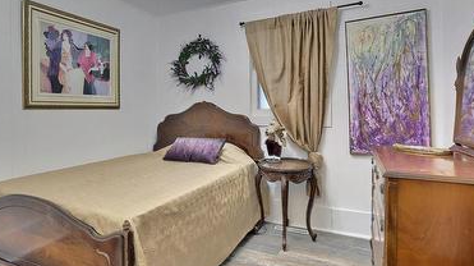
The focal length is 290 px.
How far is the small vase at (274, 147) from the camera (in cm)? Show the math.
Edges: (273, 138), (273, 157)
Real size: about 19.6 cm
Size in the image = 157 - 138 = 19 px
Distance = focal length * real size / size in the image = 290 * 19.6 / 19 = 299.2 cm
